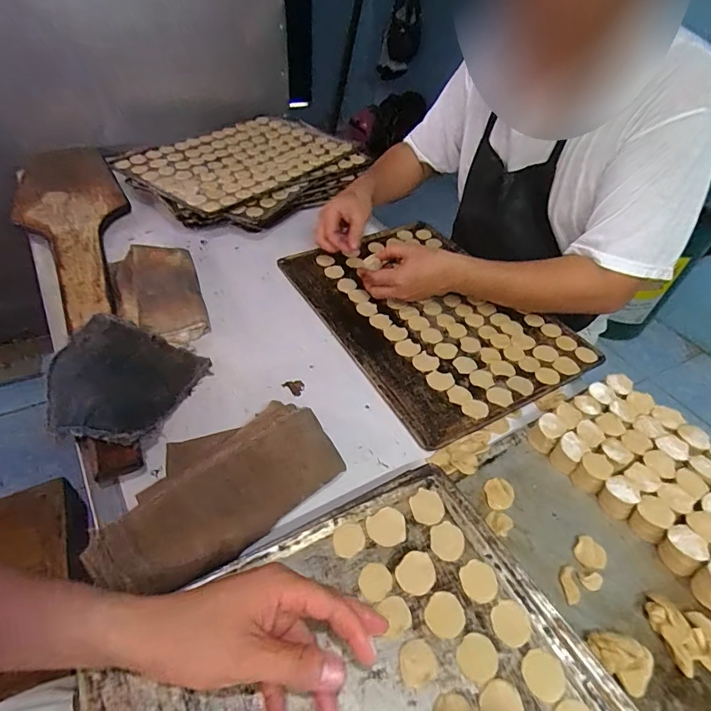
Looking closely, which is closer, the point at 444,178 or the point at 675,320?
the point at 444,178

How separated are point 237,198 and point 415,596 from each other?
2.374 ft

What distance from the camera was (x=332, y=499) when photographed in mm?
474

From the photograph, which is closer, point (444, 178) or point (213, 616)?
point (213, 616)

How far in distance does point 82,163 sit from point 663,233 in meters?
1.079

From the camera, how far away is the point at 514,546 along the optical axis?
1.456ft

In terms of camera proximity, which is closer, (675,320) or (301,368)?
(301,368)

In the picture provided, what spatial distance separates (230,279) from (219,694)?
0.580 metres

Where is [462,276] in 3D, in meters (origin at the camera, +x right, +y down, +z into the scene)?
(0.156, -0.115, 0.640)

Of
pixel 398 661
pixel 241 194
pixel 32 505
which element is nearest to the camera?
pixel 398 661

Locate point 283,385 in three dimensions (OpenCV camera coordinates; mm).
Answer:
(-96, 40, 581)

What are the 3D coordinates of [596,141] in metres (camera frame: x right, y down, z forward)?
(0.332, -0.296, 0.605)

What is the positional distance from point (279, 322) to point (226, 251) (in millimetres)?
226

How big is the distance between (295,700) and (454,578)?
158 mm

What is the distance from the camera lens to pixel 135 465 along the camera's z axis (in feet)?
1.487

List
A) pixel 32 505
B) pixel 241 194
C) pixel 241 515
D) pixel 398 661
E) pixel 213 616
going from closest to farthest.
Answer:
pixel 213 616, pixel 398 661, pixel 241 515, pixel 241 194, pixel 32 505

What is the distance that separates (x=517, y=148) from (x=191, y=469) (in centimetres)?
67.1

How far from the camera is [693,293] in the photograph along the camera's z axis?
1968mm

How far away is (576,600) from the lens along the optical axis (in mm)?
409

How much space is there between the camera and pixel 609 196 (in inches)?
24.04

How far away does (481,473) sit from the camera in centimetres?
50.2

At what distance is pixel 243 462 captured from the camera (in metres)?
0.462

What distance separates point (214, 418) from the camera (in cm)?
53.2
